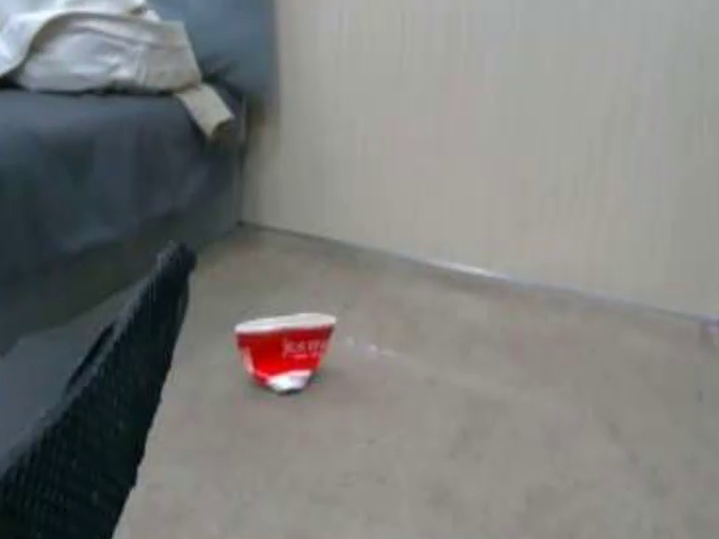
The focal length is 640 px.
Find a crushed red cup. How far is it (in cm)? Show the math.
Location: (285, 346)
Edge pixels: (242, 359), (327, 349)
Size in the image = sqrt((327 - 242)^2 + (359 - 349)^2) = 86 px
Real size ≈ 13.4 cm
Distance from the camera = focal length * real size / size in the image = 640 * 13.4 / 86 = 99.7 cm
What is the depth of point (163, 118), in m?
1.260
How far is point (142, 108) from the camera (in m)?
1.218
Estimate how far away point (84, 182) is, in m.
1.074
